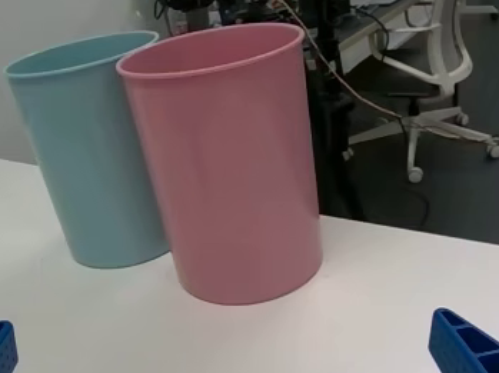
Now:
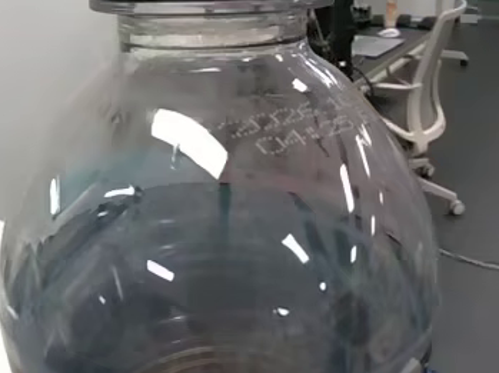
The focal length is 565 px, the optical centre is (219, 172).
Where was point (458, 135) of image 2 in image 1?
[492, 83]
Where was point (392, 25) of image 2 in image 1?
out of view
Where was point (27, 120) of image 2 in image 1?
hidden
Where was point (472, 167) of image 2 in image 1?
out of view
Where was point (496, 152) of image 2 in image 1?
out of view
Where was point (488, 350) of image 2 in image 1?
out of view
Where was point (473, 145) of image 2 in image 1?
out of view
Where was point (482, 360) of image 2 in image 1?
out of view
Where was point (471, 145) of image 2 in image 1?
out of view
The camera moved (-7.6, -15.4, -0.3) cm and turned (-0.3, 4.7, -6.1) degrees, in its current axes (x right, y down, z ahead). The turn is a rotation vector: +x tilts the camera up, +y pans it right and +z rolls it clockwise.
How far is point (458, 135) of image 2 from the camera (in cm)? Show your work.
Match in image 1: (492, 83)
Lens distortion: small
Corrected for the turn = (492, 83) rotated by (0.3, -4.7, 6.1) degrees = (445, 109)
Disparity in y = 109 − 135 = -26 px
Pixels from centre = 109 − 172 = -63 px
Depth = (focal length × move down − pixels from centre × move ahead) / disparity = (565 × (-15.4) − (-63) × (-0.3)) / (-26) = (-8701 − 18.9) / (-26) = -8719.9 / (-26) = 335.4 cm
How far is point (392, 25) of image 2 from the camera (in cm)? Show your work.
Match in image 1: out of view, so can't triangulate
Depth ≈ 279.7 cm
